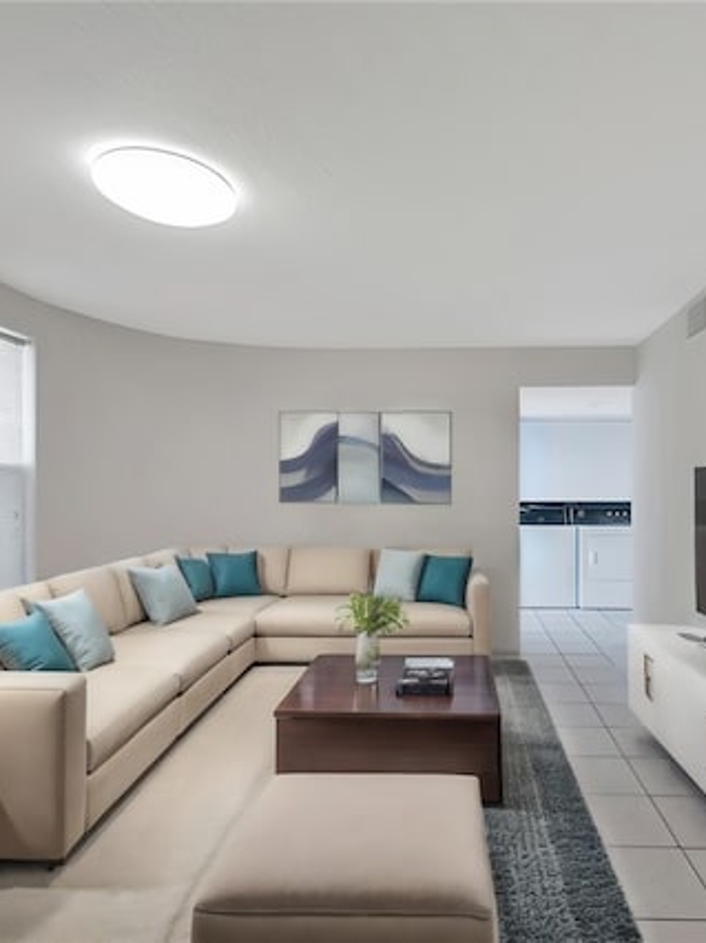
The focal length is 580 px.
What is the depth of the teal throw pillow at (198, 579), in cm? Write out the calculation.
Endpoints: (187, 556), (203, 601)
Physical size ≈ 36.2 cm
Size in the image = √((203 − 187)² + (601 − 556)²) = 48 px
Depth = focal length × physical size ÷ size in the image = 580 × 36.2 ÷ 48 = 437.4 cm
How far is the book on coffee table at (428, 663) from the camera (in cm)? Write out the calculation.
Endpoints: (403, 662), (454, 663)
Physical size ≈ 26.0 cm
Size in the image = √((454 − 403)² + (663 − 662)²) = 51 px
Depth = focal length × physical size ÷ size in the image = 580 × 26.0 ÷ 51 = 295.7 cm
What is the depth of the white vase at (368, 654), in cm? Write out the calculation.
Endpoints: (367, 632), (366, 684)
Physical size ≈ 25.8 cm
Size in the image = √((367 − 366)² + (684 − 632)²) = 52 px
Depth = focal length × physical size ÷ size in the image = 580 × 25.8 ÷ 52 = 287.8 cm
